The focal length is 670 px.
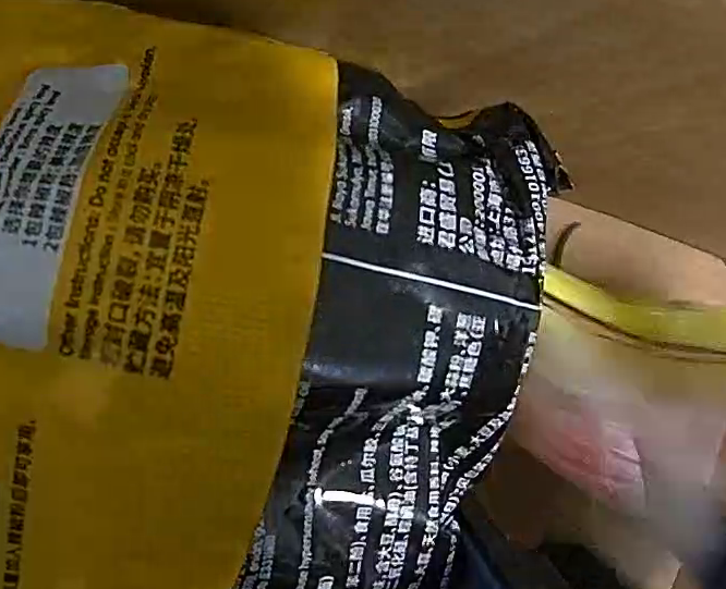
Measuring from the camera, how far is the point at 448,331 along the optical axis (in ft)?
0.281

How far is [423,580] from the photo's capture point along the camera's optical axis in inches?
3.55

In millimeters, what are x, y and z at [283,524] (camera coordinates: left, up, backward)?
(9, -28, -79)

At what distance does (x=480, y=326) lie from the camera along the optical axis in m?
0.088

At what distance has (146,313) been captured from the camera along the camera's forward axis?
72 mm

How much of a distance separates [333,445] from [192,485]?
1.8 centimetres

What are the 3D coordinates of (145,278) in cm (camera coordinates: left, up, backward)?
(2.4, 0.2, -7.2)

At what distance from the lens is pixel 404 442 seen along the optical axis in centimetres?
8.5

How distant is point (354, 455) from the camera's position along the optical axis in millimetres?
82

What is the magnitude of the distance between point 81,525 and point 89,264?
32mm

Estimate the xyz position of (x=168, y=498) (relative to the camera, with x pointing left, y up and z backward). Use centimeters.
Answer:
(2.2, -2.5, -7.4)

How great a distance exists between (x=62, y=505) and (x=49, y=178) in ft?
0.130

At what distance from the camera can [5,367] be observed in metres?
0.067

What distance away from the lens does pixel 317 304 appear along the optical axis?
7.8 cm

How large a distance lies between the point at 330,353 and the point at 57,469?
0.035 meters

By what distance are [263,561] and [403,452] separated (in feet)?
0.074

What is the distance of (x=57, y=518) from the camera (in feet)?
0.230
